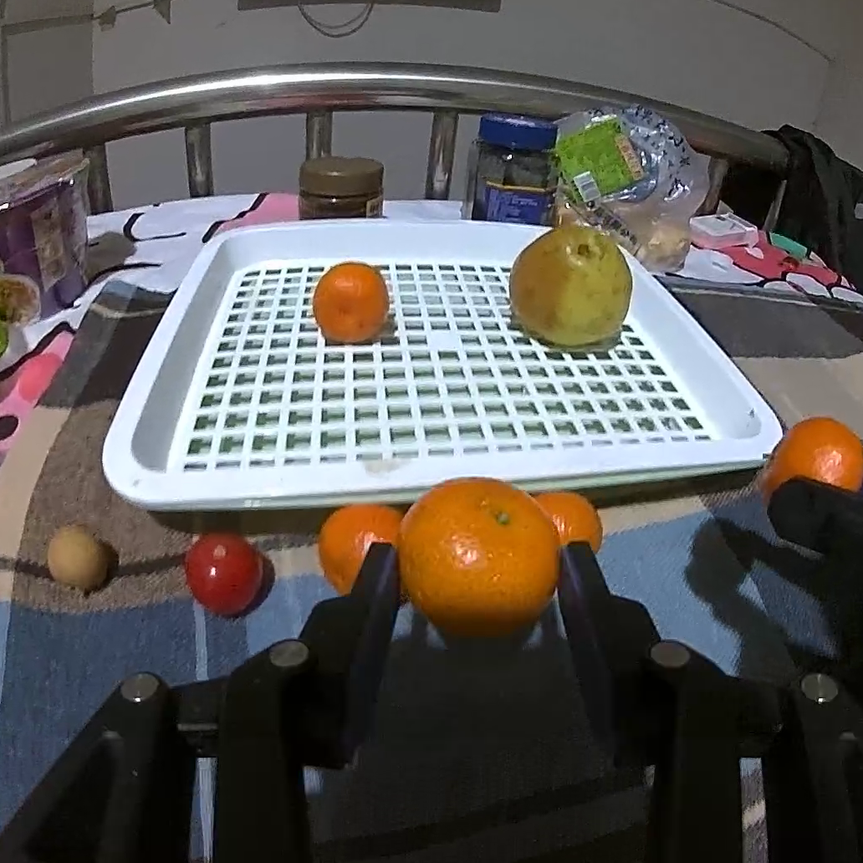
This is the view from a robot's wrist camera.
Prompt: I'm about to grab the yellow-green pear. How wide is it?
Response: 7.0cm

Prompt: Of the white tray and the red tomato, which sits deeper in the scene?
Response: The white tray

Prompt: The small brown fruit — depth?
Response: 14.8cm

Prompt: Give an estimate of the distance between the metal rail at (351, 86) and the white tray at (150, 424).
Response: 44.7cm

